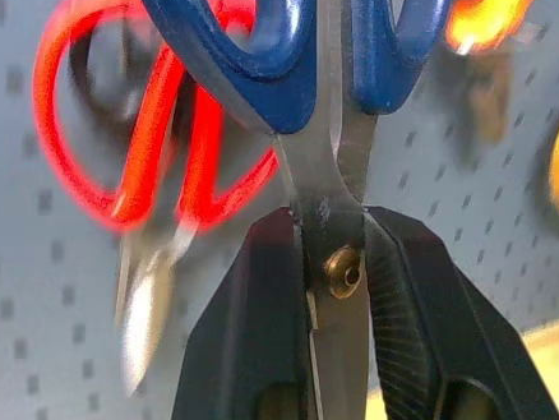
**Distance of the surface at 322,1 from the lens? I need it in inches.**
about 3.5 inches

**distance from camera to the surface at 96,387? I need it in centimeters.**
about 25.7 centimeters

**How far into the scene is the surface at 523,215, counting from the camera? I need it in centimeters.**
about 31.6 centimeters

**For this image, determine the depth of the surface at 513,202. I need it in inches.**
about 12.1 inches

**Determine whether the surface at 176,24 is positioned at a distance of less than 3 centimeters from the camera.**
no

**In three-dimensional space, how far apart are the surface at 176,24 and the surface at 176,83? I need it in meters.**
about 0.098 meters

